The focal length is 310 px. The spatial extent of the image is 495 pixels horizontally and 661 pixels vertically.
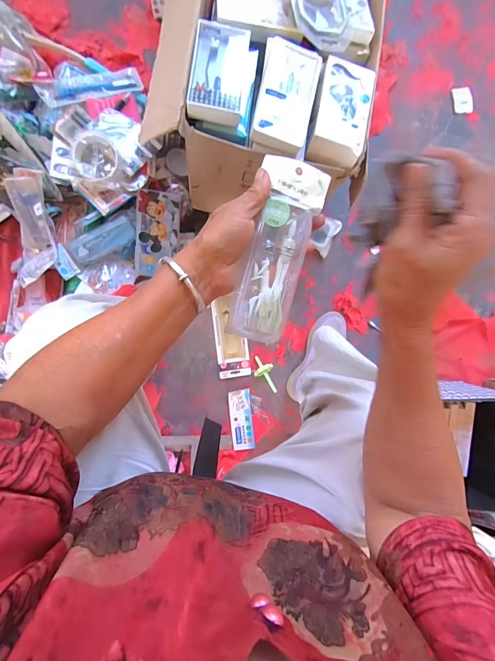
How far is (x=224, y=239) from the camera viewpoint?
265mm

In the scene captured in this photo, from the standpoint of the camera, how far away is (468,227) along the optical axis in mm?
197

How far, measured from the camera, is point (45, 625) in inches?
5.14

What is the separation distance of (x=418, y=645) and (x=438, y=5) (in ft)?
3.947

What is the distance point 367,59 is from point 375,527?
68.3 centimetres

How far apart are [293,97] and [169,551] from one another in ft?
1.865

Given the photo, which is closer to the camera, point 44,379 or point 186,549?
point 186,549

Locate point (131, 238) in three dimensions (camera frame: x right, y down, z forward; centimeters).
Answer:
(-25.4, -20.1, 67.8)

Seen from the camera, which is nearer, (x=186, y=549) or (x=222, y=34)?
(x=186, y=549)

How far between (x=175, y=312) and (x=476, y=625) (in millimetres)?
295

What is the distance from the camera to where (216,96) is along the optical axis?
445 mm

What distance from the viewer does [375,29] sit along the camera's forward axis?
1.645 ft

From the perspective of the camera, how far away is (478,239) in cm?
19.9

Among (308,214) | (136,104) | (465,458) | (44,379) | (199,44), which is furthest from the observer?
(465,458)

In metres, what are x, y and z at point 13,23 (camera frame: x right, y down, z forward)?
(-0.458, -0.600, 0.608)

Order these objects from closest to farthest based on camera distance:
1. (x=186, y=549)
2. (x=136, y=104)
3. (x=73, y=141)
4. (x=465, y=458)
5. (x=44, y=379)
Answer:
1. (x=186, y=549)
2. (x=44, y=379)
3. (x=73, y=141)
4. (x=136, y=104)
5. (x=465, y=458)

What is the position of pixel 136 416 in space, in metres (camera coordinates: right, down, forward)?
(-0.120, 0.093, 0.337)

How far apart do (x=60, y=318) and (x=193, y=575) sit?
0.259 metres

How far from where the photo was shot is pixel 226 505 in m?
0.270

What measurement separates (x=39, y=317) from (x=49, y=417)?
0.391 ft

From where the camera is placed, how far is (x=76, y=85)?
64.0 centimetres

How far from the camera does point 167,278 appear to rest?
0.270 meters

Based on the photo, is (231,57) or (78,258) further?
(78,258)
